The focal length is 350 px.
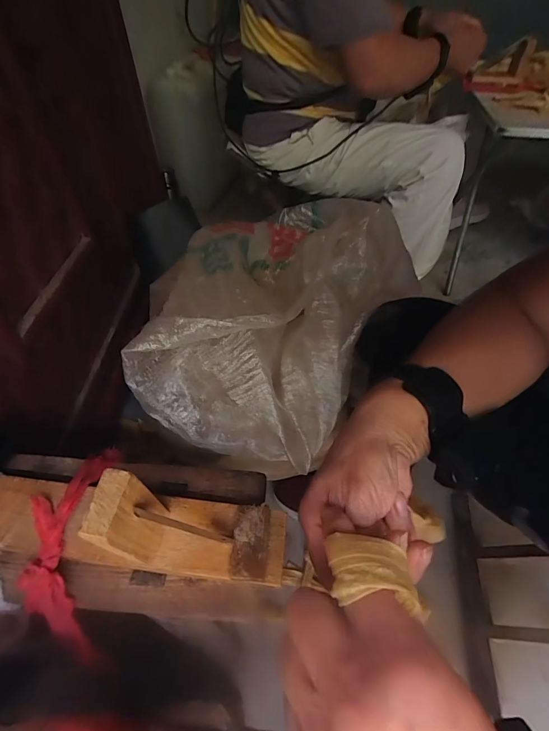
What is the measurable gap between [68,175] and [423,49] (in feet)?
2.239

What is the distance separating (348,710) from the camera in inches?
5.30

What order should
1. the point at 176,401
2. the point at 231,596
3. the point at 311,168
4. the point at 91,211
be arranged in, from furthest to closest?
the point at 311,168, the point at 91,211, the point at 176,401, the point at 231,596

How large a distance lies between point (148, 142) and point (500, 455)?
116.2cm

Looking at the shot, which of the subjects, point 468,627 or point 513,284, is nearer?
point 513,284

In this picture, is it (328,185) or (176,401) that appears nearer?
(176,401)

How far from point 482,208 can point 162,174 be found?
121.4 cm

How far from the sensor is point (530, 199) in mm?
1505

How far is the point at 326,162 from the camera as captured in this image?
84.3 centimetres

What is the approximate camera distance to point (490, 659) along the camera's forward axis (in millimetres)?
529

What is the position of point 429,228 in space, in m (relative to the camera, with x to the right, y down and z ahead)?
(0.399, -0.353, 0.904)

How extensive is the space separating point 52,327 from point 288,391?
0.406 meters

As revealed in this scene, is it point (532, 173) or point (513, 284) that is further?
point (532, 173)

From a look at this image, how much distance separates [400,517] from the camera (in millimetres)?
225

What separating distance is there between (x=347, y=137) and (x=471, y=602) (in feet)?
3.116

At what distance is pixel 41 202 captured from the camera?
0.583 metres

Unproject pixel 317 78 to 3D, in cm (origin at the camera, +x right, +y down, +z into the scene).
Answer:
(9.5, -63.2, 77.4)

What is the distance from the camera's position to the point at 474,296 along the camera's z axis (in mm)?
329

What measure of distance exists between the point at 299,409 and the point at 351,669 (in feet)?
1.025

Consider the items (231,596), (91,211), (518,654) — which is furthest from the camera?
(91,211)

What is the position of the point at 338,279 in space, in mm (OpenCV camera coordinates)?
(86, -116, 475)

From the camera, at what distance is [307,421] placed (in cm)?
44.6

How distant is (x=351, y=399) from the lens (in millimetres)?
489
